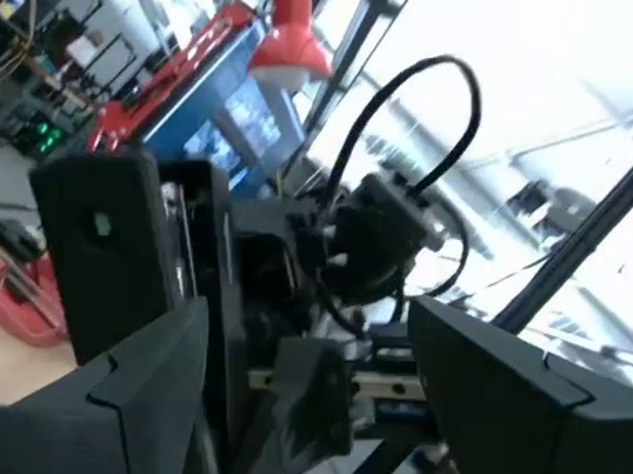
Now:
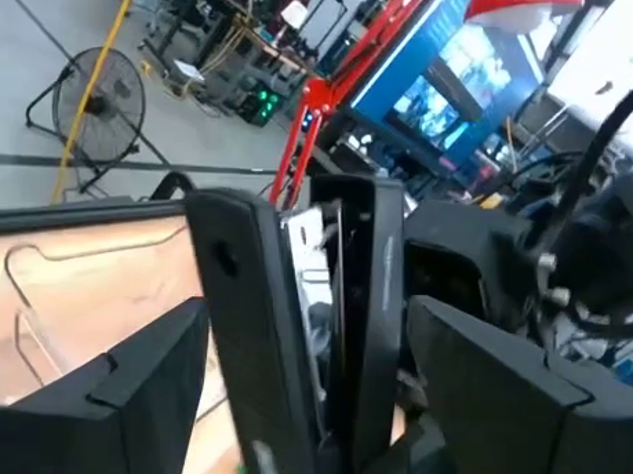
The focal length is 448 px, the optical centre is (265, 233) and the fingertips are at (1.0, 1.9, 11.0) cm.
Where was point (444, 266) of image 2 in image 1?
[253, 253]
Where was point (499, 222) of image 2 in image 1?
[292, 207]
